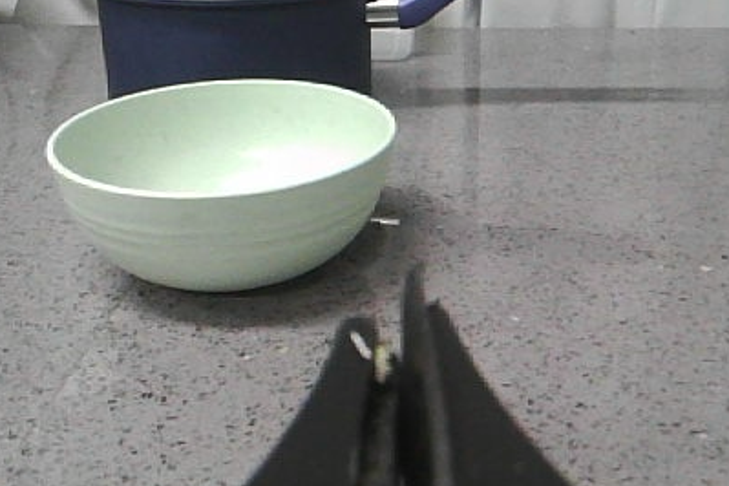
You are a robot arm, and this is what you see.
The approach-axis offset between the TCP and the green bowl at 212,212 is 18 centimeters.
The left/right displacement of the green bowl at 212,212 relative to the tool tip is 6 centimeters left.
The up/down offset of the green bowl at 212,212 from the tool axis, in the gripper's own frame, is 6 centimeters down.
